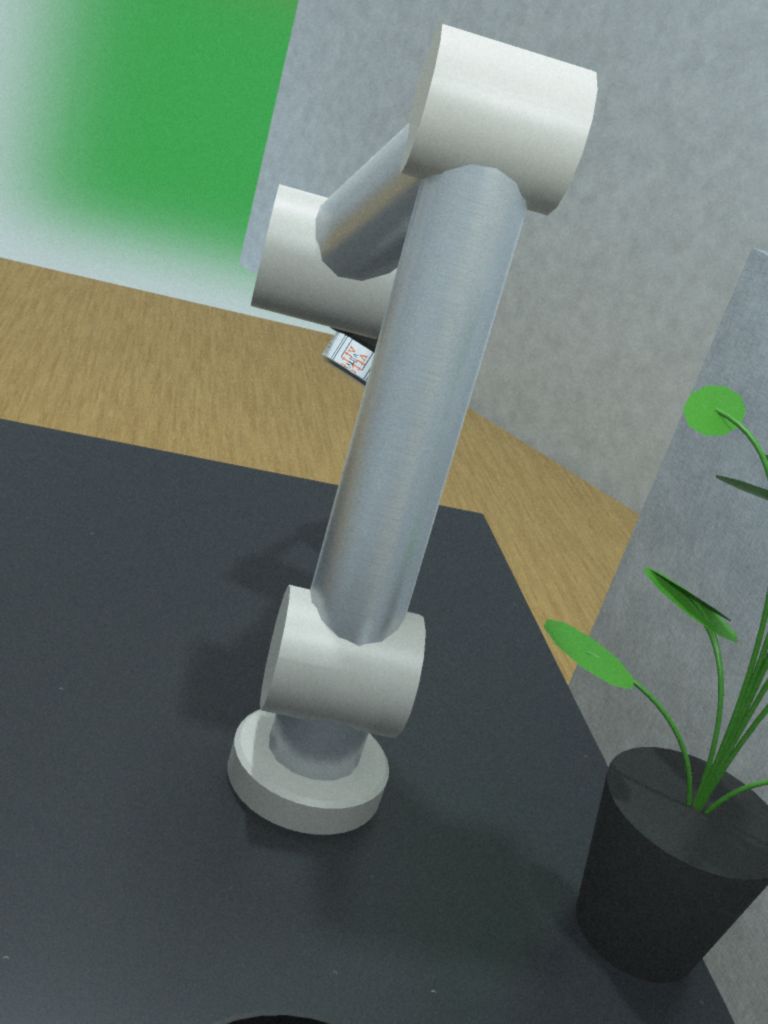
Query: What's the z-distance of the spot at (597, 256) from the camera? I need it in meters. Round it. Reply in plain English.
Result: About 4.0 meters.
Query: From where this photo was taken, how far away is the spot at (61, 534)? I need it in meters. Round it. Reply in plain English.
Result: Looks like 1.2 meters.
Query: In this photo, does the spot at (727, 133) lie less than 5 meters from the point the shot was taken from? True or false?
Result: true
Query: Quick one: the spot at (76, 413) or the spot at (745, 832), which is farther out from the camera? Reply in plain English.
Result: The spot at (76, 413), I'd say.
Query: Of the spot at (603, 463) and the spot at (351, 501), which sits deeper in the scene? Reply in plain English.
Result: The spot at (603, 463) is the farther one.
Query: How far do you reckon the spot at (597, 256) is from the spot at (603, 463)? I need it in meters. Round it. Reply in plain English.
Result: Around 0.8 meters.
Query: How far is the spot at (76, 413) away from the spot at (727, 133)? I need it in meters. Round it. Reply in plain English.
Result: roughly 2.3 meters
